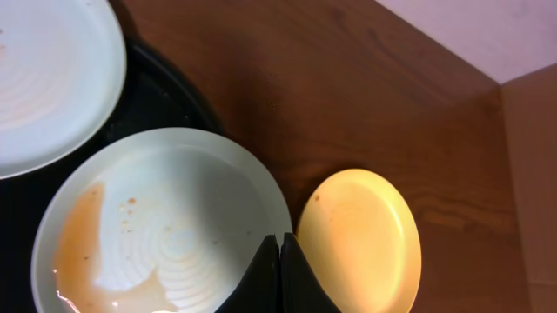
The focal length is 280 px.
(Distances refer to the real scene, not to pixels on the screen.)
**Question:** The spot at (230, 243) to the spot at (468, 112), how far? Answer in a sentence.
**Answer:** In the real scene, the spot at (230, 243) and the spot at (468, 112) are separated by 53.2 cm, point to point.

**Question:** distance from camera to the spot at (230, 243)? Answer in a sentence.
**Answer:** In camera coordinates, the spot at (230, 243) has a depth of 25.8 cm.

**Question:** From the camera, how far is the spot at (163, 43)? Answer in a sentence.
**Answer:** Along the camera's viewing axis, the spot at (163, 43) is 28.5 cm out.

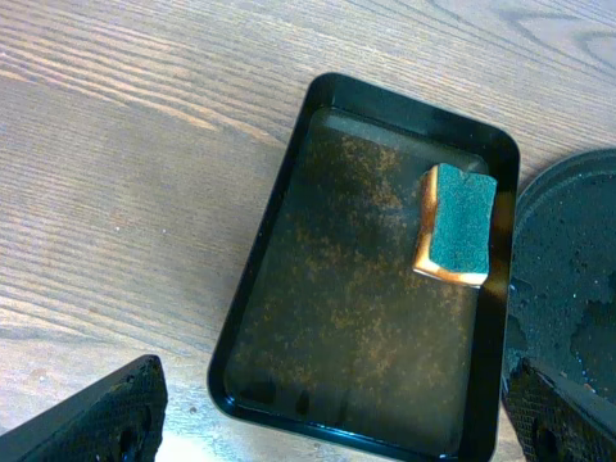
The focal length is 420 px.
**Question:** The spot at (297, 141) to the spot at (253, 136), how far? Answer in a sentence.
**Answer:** In the real scene, the spot at (297, 141) and the spot at (253, 136) are separated by 4.5 cm, point to point.

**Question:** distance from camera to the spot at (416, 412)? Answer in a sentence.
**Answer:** In camera coordinates, the spot at (416, 412) has a depth of 28.8 cm.

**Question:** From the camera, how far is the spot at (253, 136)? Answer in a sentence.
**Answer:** Along the camera's viewing axis, the spot at (253, 136) is 35.7 cm out.

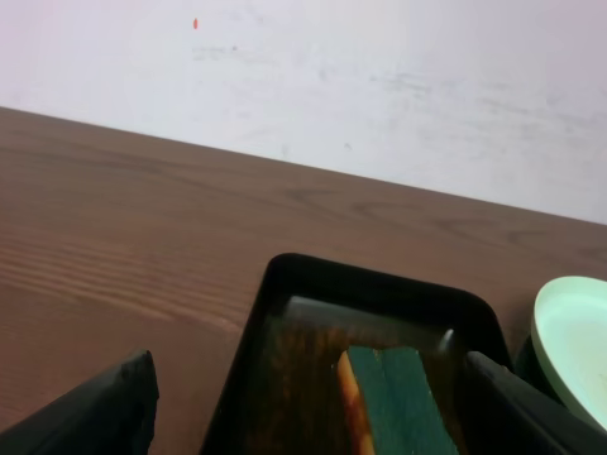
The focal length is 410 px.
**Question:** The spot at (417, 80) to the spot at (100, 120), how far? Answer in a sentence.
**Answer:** In the real scene, the spot at (417, 80) and the spot at (100, 120) are separated by 45.4 cm, point to point.

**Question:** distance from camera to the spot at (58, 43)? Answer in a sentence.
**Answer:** In camera coordinates, the spot at (58, 43) has a depth of 55.3 cm.

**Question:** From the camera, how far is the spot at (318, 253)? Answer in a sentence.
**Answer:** Along the camera's viewing axis, the spot at (318, 253) is 42.6 cm out.

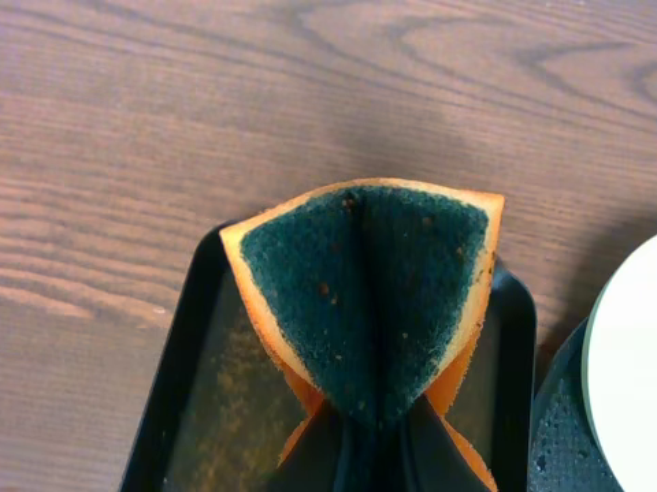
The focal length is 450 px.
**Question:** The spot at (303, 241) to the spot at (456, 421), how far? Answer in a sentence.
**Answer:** In the real scene, the spot at (303, 241) and the spot at (456, 421) are separated by 20.6 cm, point to point.

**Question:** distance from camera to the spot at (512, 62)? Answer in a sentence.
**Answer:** In camera coordinates, the spot at (512, 62) has a depth of 33.8 cm.

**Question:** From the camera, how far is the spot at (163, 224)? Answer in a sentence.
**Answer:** Along the camera's viewing axis, the spot at (163, 224) is 29.0 cm out.

